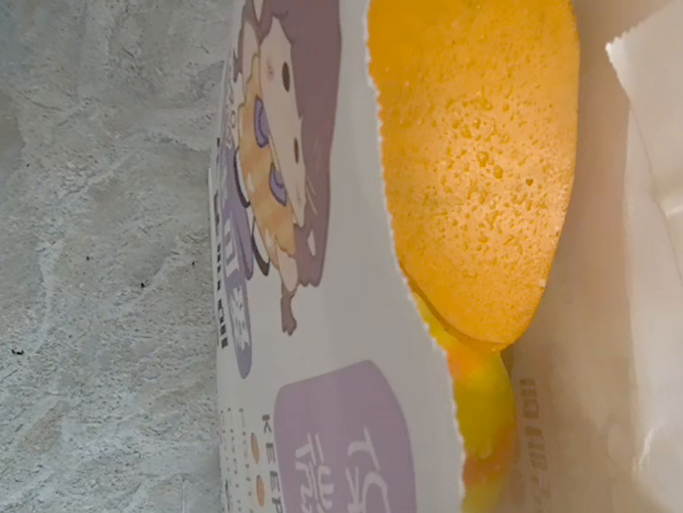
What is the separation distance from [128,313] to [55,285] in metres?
0.033

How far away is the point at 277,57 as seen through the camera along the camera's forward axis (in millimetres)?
140

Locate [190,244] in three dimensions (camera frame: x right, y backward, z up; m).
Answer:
(-0.072, -0.349, 0.006)

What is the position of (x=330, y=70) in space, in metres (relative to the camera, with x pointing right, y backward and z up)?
(-0.001, -0.112, 0.029)

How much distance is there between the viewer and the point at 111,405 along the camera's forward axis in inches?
12.85

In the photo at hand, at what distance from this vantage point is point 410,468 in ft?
0.338

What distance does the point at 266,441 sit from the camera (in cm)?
18.7

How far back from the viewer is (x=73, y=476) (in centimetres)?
31.7

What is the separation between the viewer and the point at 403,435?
104 millimetres

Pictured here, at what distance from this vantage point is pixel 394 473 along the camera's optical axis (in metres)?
0.107

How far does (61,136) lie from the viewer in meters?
0.340

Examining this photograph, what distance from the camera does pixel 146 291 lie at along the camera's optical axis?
0.339 metres

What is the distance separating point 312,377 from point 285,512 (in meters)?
0.048

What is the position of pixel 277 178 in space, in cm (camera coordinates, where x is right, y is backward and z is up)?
(-1.3, -14.9, 1.6)
